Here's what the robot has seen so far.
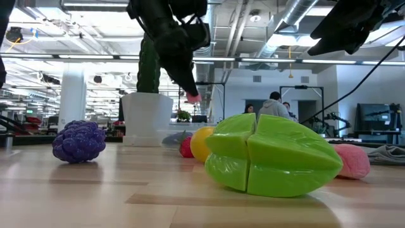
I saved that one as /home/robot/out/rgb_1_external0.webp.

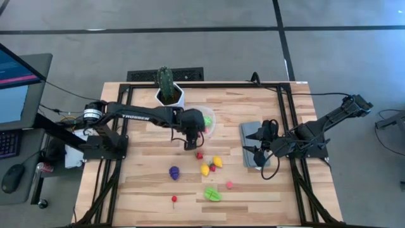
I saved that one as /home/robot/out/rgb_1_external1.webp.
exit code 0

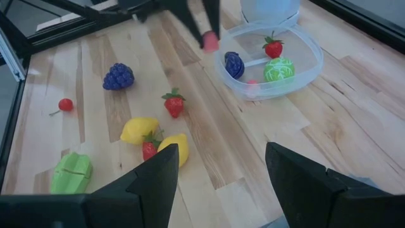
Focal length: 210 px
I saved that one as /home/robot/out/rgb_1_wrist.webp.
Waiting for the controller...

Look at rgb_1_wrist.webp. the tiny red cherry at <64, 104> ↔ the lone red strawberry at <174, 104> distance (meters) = 0.232
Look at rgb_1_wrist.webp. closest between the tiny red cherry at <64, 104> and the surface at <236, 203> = surface at <236, 203>
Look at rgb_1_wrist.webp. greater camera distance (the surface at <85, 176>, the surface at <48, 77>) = surface at <48, 77>
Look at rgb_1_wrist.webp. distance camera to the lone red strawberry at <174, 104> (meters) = 0.348
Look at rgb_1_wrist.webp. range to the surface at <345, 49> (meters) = 0.394
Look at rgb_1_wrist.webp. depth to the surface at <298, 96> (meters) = 0.350
